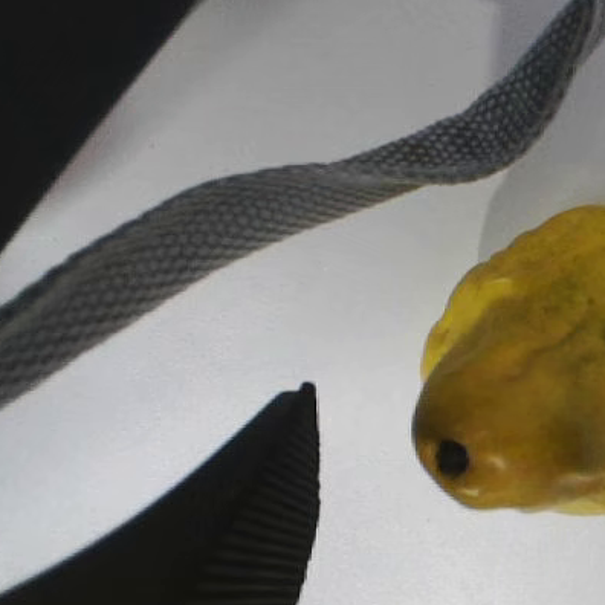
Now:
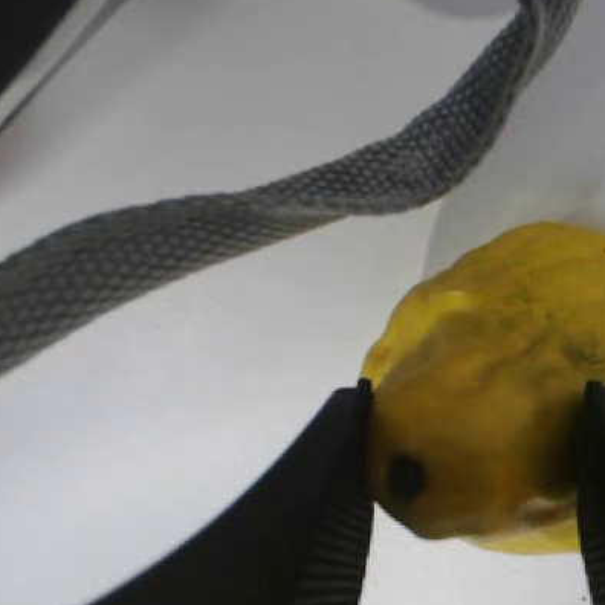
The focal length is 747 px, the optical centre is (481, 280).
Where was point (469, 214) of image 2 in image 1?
[522, 195]
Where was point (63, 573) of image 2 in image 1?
hidden
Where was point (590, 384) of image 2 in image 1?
moved
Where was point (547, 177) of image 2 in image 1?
[596, 159]
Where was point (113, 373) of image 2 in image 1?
[188, 349]
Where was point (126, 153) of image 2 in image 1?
[203, 143]
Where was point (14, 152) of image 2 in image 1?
[101, 143]
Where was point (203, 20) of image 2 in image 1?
[276, 18]
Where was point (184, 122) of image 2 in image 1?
[257, 113]
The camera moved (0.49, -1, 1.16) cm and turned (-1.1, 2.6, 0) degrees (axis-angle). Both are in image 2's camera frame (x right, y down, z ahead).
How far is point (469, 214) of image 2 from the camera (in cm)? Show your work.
In image 1: (522, 195)
Lens distortion: small
Corrected for the turn = (522, 195) rotated by (1.1, -2.6, 0) degrees = (488, 181)
Shift in y = 181 - 214 = -33 px
Pixels from centre = 181 - 280 = -99 px
Depth = (focal length * move down - pixels from centre * move ahead) / shift = (747 * (-1) - (-99) * 1.16) / (-33) = (-747 - (-114.84)) / (-33) = -632.16 / (-33) = 19.2 cm
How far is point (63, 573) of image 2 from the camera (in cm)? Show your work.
In image 1: hidden, so can't triangulate
Estimated depth: about 23.5 cm
